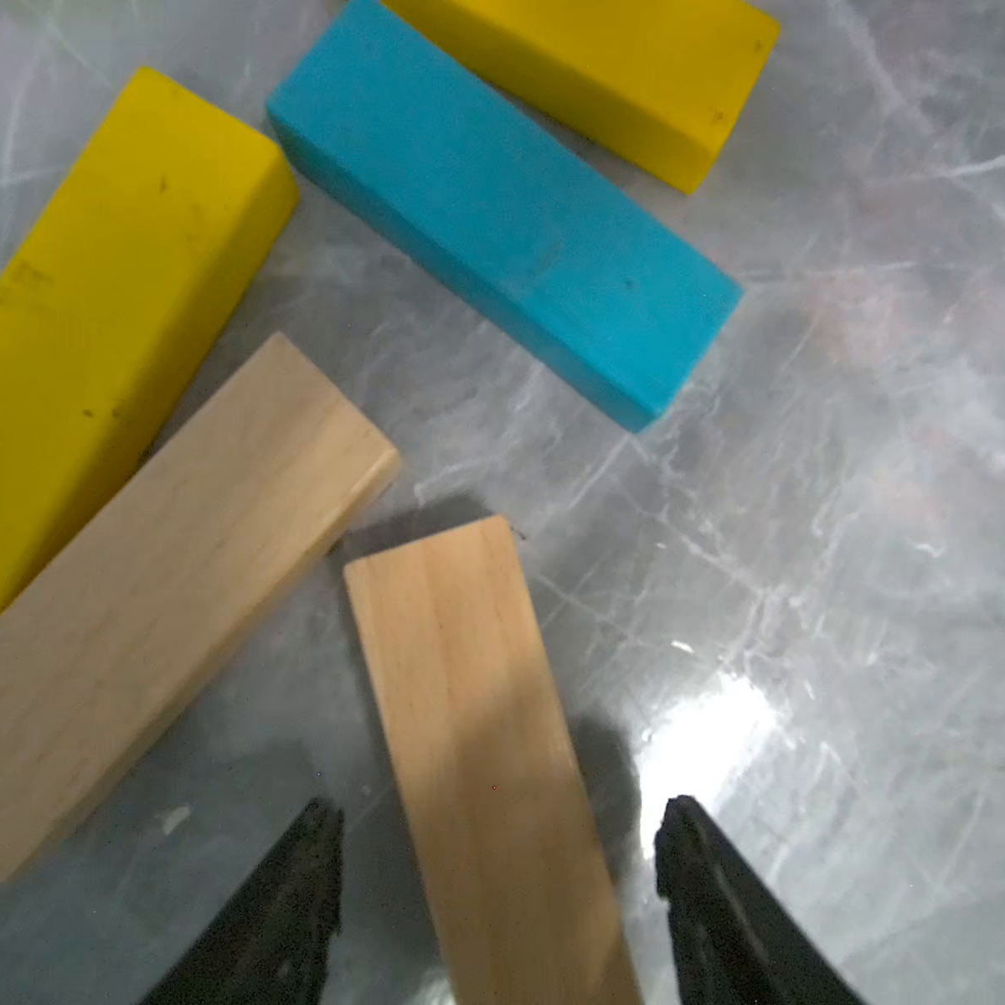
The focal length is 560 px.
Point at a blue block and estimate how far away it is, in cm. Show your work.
Position in the image: (397, 131)
Edges: (305, 58), (693, 366)
Size in the image = √((693 − 305)² + (366 − 58)²) = 495 px
Physical size ≈ 8.9 cm
Depth = focal length × physical size / size in the image = 560 × 8.9 / 495 = 10.1 cm
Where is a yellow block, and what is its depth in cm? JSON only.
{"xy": [45, 403], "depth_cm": 9.7}
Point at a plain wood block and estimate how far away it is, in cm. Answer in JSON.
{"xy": [90, 664], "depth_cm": 9.4}
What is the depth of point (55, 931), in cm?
9.8
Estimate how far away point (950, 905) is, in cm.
11.0
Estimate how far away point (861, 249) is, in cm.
12.2
